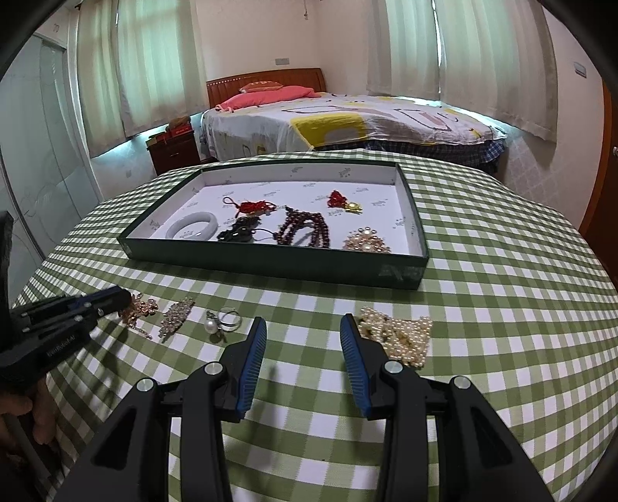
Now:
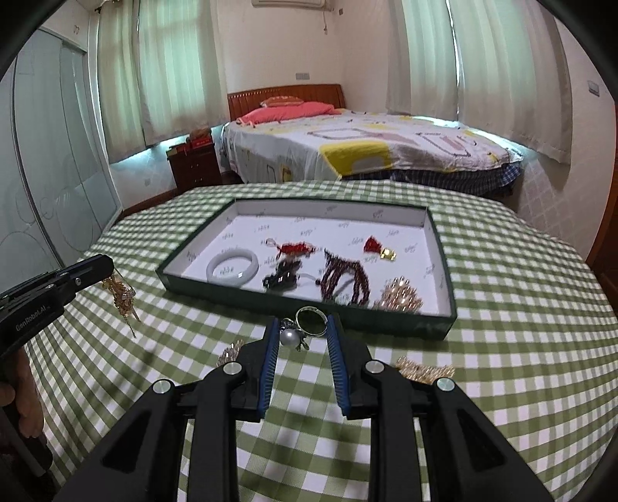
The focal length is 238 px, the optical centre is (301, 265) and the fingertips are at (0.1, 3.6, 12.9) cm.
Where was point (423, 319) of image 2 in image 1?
[387, 261]
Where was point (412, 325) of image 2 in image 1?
[376, 269]
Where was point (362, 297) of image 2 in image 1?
[321, 245]
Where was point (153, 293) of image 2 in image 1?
[117, 264]
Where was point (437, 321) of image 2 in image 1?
[404, 264]
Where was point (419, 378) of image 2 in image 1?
[388, 333]
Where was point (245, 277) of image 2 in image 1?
[202, 236]
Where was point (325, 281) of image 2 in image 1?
[281, 233]
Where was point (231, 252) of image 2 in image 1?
[193, 217]
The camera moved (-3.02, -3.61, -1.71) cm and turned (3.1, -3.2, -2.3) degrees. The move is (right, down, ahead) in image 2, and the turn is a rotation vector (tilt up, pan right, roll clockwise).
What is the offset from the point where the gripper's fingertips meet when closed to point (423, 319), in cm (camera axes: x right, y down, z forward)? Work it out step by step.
Same point in image 1: (387, 261)
Lens distortion: too large to triangulate
Estimated depth ≈ 17.1 cm
Right of the camera ≈ 9.9 cm
Down from the camera ≈ 4.4 cm
From the fingertips = (right, down, depth) − fingertips = (9.9, 4.4, 17.1) − (0.1, 3.6, 12.9) = (9.8, 0.8, 4.2) cm
Between the fingers? no
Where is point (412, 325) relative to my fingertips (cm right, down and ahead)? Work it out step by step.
Same point in image 1: (376, 269)
Lens distortion: too large to triangulate
Estimated depth ≈ 18.0 cm
Right of the camera ≈ 9.3 cm
Down from the camera ≈ 5.1 cm
From the fingertips = (right, down, depth) − fingertips = (9.3, 5.1, 18.0) − (0.1, 3.6, 12.9) = (9.2, 1.5, 5.1) cm
Between the fingers? no
